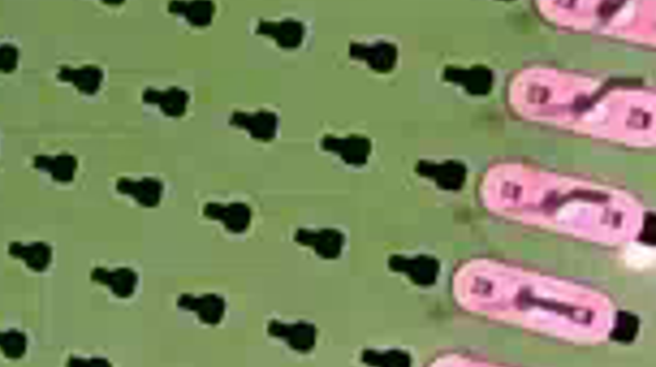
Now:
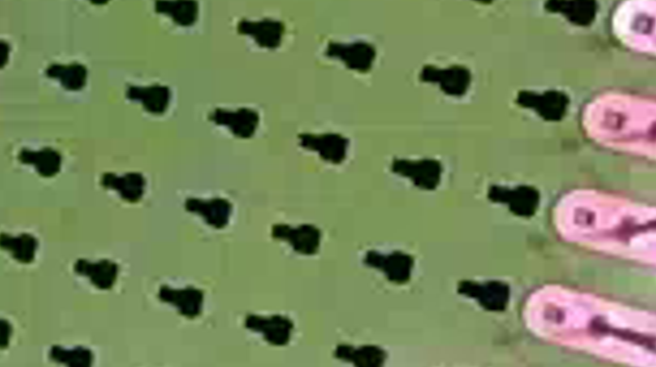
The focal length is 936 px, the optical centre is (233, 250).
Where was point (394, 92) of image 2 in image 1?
[323, 70]
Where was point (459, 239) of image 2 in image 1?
[388, 214]
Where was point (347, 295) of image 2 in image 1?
[278, 273]
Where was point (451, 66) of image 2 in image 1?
[377, 43]
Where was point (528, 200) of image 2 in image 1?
[455, 174]
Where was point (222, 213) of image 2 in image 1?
[153, 193]
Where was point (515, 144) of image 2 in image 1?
[442, 119]
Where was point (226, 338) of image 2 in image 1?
[159, 318]
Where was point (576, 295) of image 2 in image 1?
[503, 268]
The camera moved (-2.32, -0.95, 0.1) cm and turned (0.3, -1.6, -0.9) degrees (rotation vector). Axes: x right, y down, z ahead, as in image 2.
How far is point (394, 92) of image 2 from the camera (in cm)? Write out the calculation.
Match in image 1: (323, 70)
Lens distortion: small
Without the rotation = (323, 70) rotated by (-0.3, 1.6, 0.9) degrees = (352, 76)
Disparity in x = 352 − 394 = -42 px
Pixels from centre = 352 − 233 = 119 px
Depth = (focal length × move right − pixels from centre × move ahead) ÷ disparity = (936 × (-2.32) − 119 × 0.1) ÷ (-42) = (-2171.52 − 11.9) ÷ (-42) = -2183.42 ÷ (-42) = 52.0 cm
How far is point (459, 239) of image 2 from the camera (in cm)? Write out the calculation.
Match in image 1: (388, 214)
Lens distortion: small
Without the rotation = (388, 214) rotated by (-0.3, 1.6, 0.9) degrees = (415, 221)
Disparity in x = 415 − 459 = -44 px
Pixels from centre = 415 − 233 = 182 px
Depth = (focal length × move right − pixels from centre × move ahead) ÷ disparity = (936 × (-2.32) − 182 × 0.1) ÷ (-44) = (-2171.52 − 18.2) ÷ (-44) = -2189.72 ÷ (-44) = 49.8 cm
